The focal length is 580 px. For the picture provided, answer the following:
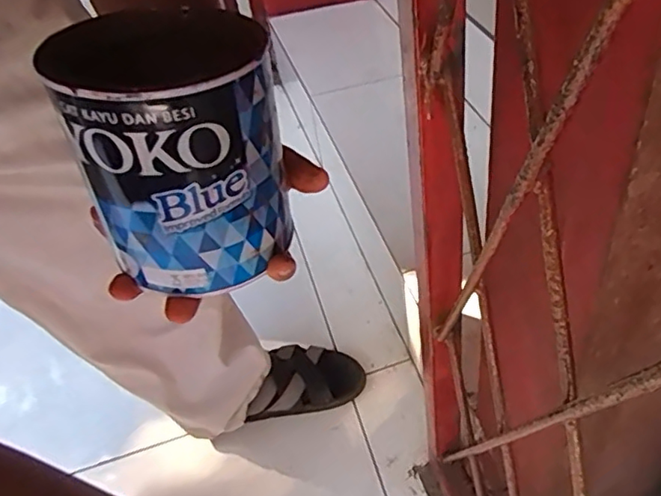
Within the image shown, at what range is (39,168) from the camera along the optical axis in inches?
22.62

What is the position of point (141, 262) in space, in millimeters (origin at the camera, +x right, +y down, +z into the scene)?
(-98, 8, 325)

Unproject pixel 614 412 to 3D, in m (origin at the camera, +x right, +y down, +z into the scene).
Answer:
(0.219, 0.127, 0.417)

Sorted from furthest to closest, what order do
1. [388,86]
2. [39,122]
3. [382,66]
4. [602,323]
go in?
[382,66], [388,86], [39,122], [602,323]

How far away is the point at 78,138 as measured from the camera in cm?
28.4

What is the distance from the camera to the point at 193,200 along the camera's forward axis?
29.3 cm

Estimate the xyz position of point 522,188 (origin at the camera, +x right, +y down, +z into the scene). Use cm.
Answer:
(9.6, -3.0, 28.0)

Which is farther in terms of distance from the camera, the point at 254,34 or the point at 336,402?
the point at 336,402

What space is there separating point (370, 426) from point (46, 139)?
1.974 ft

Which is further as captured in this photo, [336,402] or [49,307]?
[336,402]

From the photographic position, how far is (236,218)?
31.1cm

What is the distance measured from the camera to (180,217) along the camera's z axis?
29.9cm

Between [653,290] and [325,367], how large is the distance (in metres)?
0.671

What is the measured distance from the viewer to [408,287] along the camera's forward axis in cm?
86.3

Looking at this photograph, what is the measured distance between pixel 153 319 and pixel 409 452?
0.412m

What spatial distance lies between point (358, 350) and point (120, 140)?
0.790 meters

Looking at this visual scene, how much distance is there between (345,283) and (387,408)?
0.285 m

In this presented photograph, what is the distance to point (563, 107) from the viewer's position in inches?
8.67

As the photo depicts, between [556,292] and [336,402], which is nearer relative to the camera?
[556,292]

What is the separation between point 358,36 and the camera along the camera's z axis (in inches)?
65.43

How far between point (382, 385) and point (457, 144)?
0.641 meters

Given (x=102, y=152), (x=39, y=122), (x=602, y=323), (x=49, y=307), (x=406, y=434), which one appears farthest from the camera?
(x=406, y=434)

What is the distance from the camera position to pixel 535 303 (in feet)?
1.432
